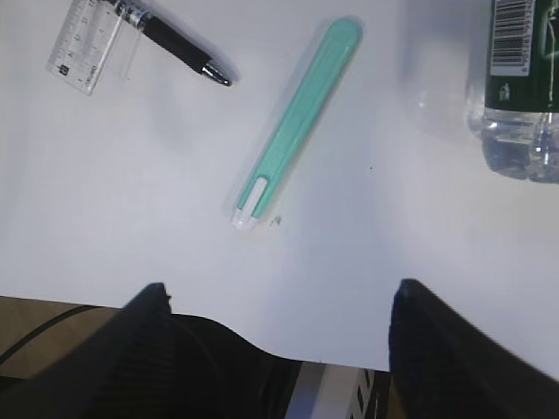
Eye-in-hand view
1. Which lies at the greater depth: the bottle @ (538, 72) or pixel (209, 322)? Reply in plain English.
Looks like pixel (209, 322).
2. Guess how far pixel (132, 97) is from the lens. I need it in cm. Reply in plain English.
Estimated at 27.9 cm.
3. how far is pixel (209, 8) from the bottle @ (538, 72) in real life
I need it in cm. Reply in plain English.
Approximately 16.4 cm.
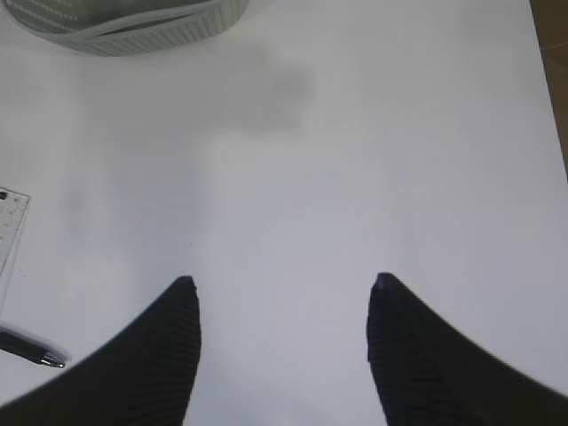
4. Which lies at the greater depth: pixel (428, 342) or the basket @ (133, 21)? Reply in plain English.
Looks like the basket @ (133, 21).
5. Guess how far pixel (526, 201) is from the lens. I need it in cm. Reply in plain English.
Estimated at 33.8 cm.
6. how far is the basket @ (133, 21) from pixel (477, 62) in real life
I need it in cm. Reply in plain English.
Approximately 24.6 cm.
